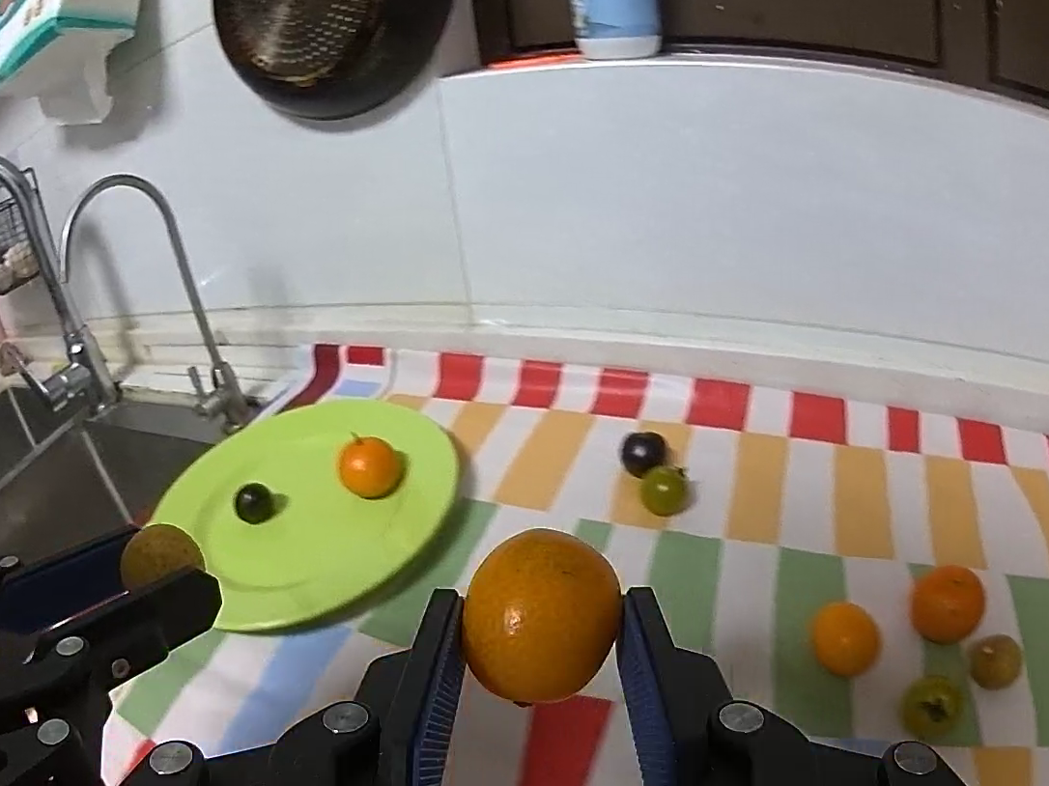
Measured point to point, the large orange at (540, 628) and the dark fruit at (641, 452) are 271 mm apart.
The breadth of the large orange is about 29 mm.
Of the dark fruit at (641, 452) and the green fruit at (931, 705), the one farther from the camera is the dark fruit.
